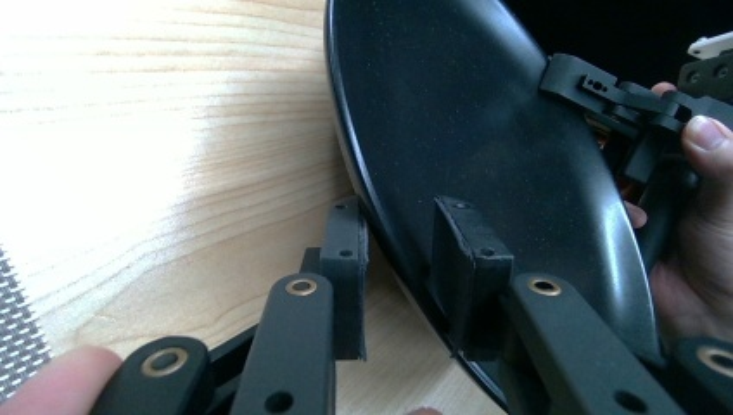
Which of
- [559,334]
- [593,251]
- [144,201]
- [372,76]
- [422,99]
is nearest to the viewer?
[559,334]

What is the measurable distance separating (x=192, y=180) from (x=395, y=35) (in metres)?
0.11

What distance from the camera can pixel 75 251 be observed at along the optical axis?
0.10 meters

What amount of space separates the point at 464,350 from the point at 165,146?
0.11 metres

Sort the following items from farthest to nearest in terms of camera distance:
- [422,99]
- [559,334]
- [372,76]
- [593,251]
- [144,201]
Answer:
[593,251]
[422,99]
[372,76]
[144,201]
[559,334]

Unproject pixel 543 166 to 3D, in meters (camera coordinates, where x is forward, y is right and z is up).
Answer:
(0.209, 0.099, 0.023)

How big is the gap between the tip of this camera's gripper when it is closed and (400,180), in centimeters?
3.5

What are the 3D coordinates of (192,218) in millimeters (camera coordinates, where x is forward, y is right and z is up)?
(124, -58, -4)

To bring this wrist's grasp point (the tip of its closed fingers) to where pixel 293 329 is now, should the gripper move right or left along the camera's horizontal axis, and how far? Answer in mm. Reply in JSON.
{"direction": "left", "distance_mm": 21}

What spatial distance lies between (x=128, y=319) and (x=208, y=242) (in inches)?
1.25

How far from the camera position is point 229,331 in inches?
4.68

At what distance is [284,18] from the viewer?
189mm

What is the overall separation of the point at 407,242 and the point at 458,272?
34 millimetres

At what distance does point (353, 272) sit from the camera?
78 millimetres

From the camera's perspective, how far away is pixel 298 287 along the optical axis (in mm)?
73

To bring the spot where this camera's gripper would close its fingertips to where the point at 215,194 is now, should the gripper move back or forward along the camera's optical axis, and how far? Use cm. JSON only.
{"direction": "forward", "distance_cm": 1.8}

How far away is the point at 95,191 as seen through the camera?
10.7 centimetres

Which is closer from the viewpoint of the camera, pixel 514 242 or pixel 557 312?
pixel 557 312

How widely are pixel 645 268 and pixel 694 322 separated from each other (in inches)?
2.02

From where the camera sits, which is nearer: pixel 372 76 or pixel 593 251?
pixel 372 76

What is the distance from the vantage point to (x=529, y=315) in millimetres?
65

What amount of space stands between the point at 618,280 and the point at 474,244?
0.16 meters

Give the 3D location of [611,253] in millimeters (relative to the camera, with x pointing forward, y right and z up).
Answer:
(200, 131, -24)

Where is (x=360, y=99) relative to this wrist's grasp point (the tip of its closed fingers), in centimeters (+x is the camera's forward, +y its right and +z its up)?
(2.0, -1.2, 4.6)

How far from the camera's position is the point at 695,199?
20.3cm

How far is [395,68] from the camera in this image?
0.546ft
